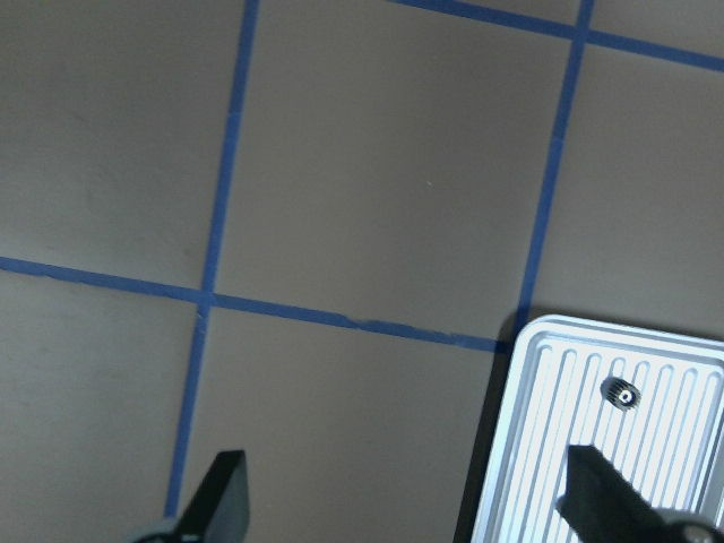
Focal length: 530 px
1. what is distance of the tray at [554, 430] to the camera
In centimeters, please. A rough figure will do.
About 42 cm.
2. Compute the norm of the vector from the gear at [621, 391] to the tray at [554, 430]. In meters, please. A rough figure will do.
About 0.06 m.
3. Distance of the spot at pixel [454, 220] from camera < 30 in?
Yes.
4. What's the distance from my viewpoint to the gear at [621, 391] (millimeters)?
About 410 mm.
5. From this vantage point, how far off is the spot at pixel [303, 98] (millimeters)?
About 380 mm.
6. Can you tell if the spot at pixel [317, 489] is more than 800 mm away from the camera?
No.
